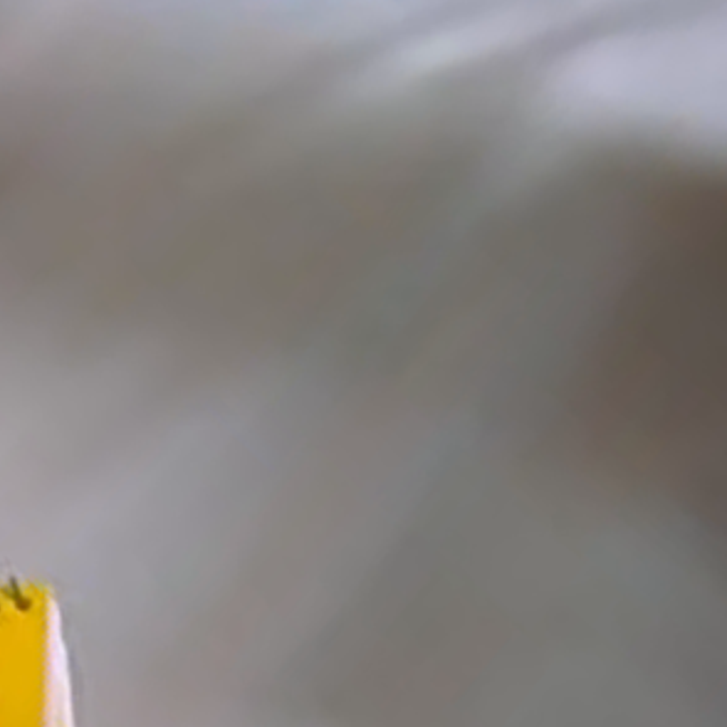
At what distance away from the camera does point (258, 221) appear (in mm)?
708

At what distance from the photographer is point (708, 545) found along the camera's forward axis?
0.560m

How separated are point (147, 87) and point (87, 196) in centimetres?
8.7

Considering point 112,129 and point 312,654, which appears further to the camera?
point 112,129

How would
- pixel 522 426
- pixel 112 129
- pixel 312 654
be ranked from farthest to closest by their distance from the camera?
pixel 112 129
pixel 522 426
pixel 312 654

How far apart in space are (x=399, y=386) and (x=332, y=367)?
2.5cm

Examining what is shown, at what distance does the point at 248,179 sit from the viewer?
0.735 meters

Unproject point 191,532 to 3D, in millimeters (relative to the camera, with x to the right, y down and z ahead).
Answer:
(-53, 52, 580)

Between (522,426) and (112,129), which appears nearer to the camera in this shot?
(522,426)

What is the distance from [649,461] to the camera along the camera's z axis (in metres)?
0.591

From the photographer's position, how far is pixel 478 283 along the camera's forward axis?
0.666 meters

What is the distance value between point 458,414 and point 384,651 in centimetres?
10.1

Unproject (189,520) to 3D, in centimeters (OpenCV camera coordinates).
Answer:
(-5.4, 4.9, 58.3)

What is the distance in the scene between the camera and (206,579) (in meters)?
0.563

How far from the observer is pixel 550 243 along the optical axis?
68.7 centimetres

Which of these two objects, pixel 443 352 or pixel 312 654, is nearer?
pixel 312 654

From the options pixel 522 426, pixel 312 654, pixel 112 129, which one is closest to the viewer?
pixel 312 654

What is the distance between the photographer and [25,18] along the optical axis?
85.5 cm

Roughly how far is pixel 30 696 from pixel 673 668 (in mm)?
227

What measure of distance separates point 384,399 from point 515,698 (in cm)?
13.0

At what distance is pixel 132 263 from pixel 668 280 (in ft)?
0.650

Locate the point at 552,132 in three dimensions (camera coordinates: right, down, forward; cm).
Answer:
(7.6, -9.4, 75.6)

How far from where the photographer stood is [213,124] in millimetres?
775
